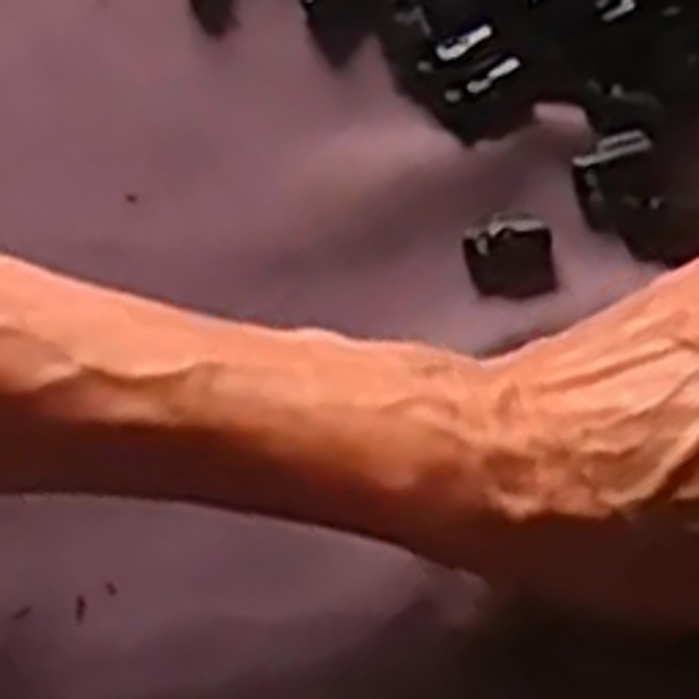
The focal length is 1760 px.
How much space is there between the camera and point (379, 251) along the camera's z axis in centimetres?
42.5

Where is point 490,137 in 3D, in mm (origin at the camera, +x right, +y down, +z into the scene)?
(35, -52, 430)

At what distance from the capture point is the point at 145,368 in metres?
0.343

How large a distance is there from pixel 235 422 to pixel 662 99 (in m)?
0.151

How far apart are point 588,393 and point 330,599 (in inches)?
3.18

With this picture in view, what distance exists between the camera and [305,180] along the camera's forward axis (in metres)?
0.430

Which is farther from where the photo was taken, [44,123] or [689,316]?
[44,123]

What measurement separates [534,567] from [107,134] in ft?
0.510

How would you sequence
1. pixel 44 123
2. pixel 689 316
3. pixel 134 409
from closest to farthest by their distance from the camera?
1. pixel 134 409
2. pixel 689 316
3. pixel 44 123

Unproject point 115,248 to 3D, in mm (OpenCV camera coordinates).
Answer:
(-56, -24, 423)

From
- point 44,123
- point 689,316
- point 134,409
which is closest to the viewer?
point 134,409

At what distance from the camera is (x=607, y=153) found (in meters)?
0.425

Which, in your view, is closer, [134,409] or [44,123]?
[134,409]

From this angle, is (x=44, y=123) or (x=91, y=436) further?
(x=44, y=123)

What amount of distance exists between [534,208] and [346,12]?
0.222 feet

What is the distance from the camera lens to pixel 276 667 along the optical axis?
0.400m

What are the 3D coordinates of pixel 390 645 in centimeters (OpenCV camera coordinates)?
(0.9, 6.7, 39.9)

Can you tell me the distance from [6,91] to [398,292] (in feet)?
0.357

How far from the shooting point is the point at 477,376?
0.368 m

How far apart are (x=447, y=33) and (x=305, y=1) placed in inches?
1.42

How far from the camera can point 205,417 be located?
13.40 inches

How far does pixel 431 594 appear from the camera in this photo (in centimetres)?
40.0

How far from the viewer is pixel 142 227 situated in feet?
1.393
